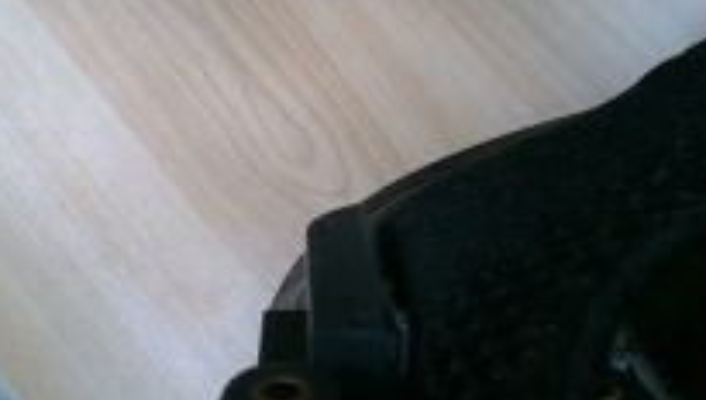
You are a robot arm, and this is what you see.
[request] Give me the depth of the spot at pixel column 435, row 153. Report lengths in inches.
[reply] 8.4 in
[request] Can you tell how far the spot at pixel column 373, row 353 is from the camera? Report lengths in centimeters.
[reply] 8.0 cm
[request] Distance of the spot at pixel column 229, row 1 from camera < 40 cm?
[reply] yes
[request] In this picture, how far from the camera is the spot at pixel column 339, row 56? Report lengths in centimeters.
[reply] 21.8 cm
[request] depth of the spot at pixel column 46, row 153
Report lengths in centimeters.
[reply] 22.5 cm
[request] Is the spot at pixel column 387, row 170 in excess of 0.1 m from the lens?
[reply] yes
